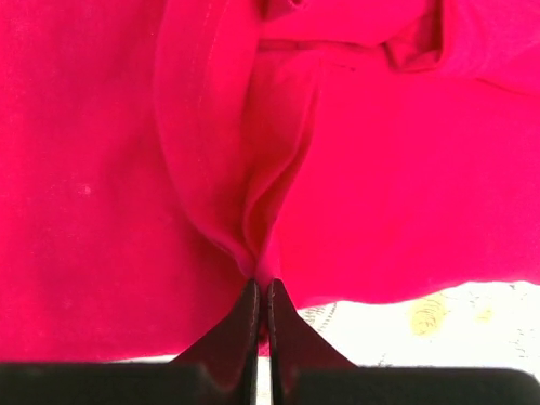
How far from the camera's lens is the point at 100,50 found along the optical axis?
14.4 cm

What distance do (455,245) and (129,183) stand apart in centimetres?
15.1

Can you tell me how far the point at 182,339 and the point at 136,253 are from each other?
0.04 m

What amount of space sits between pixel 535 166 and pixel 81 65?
0.685 ft

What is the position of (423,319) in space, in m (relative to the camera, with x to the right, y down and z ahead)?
(0.082, 0.063, 0.223)

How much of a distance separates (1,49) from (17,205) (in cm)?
5.1

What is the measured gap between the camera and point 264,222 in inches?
6.06

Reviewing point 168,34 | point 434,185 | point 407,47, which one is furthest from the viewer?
point 434,185

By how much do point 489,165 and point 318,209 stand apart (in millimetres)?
90

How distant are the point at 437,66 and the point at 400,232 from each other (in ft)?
0.23

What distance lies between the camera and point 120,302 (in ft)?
0.52

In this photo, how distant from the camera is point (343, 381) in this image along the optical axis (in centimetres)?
3.2

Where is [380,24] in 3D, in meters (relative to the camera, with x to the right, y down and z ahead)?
(0.043, -0.069, 0.169)

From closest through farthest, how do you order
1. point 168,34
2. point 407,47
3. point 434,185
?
point 168,34 → point 407,47 → point 434,185

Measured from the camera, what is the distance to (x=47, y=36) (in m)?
0.14

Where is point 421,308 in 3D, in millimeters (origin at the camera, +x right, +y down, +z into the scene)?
(80, 56, 221)

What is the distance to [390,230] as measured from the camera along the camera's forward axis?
192mm

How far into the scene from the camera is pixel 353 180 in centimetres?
18.6

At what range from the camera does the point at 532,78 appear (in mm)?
192

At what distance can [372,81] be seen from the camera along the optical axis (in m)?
0.18

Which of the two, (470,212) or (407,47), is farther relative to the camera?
(470,212)

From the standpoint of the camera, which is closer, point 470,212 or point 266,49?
point 266,49

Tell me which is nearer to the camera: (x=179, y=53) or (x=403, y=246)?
(x=179, y=53)
